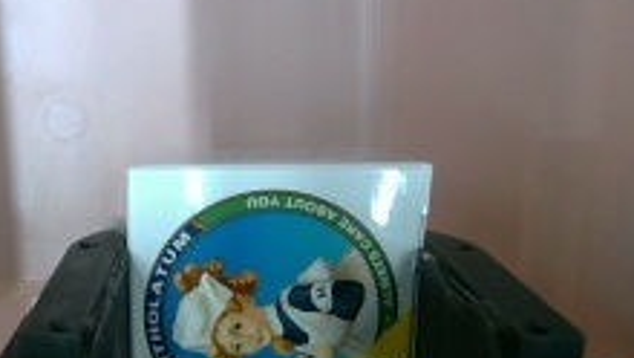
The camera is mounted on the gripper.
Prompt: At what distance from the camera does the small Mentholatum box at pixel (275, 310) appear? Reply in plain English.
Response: Maybe 9.4 centimeters.

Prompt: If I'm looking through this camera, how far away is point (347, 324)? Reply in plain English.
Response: Maybe 9.6 centimeters.

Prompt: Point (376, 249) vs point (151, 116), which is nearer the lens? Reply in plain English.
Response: Point (376, 249) is nearer.

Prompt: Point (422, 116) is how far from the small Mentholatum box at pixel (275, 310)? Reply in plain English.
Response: The distance is about 11.0 centimeters.

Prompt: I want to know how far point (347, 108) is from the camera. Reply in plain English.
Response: The depth is 20.1 centimeters.

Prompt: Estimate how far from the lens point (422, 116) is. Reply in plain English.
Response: I'd estimate 19.1 centimeters.

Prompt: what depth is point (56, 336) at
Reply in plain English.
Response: Close to 6.8 centimeters.

